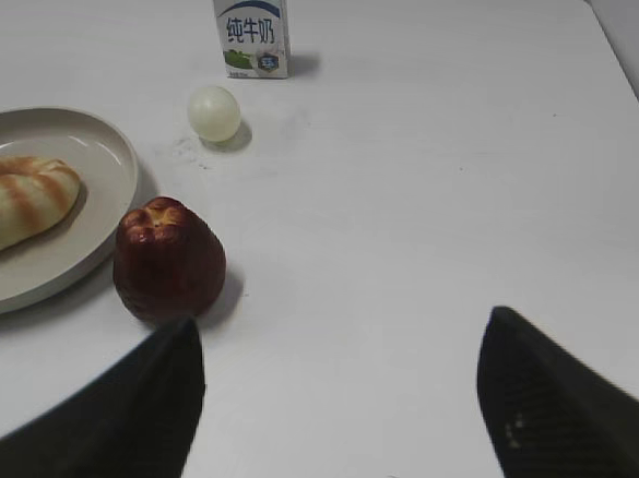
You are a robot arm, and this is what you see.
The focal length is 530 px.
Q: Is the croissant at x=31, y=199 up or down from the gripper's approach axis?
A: down
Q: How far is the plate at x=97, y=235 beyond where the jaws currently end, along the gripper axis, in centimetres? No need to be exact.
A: about 31 cm
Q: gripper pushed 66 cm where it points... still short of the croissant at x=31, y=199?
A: no
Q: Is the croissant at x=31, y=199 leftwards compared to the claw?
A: yes
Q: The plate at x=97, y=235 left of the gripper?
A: yes
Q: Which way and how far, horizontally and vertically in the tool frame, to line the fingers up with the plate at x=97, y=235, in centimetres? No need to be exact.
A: left: 20 cm; down: 10 cm
